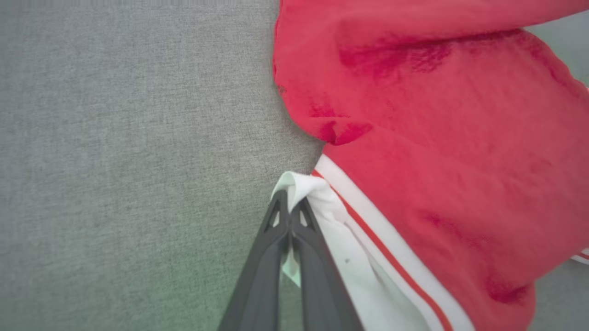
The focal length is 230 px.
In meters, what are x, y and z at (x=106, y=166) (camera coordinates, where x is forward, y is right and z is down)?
(0.123, -0.104, 0.004)

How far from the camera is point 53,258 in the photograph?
10.6cm

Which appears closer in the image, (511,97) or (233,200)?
(233,200)

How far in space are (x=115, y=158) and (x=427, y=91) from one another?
0.698ft

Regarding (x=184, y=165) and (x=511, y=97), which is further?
(x=511, y=97)

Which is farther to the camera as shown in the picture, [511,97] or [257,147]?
[511,97]

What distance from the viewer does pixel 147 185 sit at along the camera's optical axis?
123 millimetres

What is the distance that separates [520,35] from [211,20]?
0.918 feet

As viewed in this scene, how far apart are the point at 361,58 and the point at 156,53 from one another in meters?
0.145

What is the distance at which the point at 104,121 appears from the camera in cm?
13.1

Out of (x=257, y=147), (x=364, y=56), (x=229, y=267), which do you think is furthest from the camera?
(x=364, y=56)

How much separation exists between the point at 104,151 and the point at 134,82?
0.049m

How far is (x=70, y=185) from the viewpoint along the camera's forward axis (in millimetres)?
117

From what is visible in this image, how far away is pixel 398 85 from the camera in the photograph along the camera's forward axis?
0.170 metres

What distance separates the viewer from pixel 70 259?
10.7 centimetres

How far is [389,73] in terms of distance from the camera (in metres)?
0.171

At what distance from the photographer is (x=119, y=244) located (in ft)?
0.371

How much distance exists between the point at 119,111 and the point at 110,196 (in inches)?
2.05

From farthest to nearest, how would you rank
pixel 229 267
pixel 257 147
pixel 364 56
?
pixel 364 56 > pixel 257 147 > pixel 229 267

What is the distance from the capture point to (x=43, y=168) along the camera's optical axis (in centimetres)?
11.8

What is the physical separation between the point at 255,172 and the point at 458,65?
0.183 metres

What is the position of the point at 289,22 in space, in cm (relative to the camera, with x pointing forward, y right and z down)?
(17.0, -0.4, -10.3)

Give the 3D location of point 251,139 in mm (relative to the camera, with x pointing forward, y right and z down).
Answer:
(141, -27, -12)
